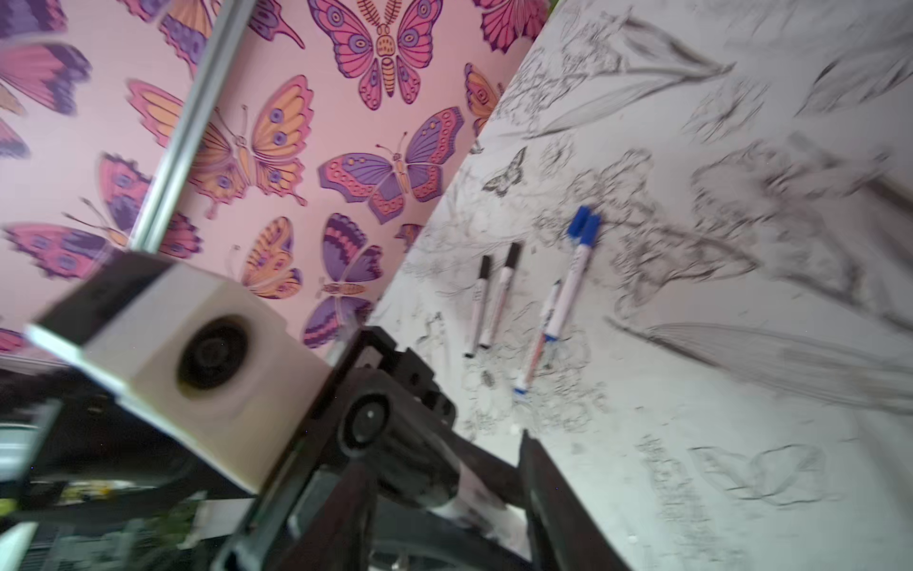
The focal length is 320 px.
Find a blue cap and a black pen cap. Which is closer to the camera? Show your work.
Blue cap: pixel (575, 229), depth ≈ 36.3 cm
Black pen cap: pixel (515, 246), depth ≈ 42.7 cm
Compare the depths: 36.3 < 42.7
Closer: blue cap
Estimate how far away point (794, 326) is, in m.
0.221
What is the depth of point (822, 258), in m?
0.221
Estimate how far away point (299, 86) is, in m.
0.516
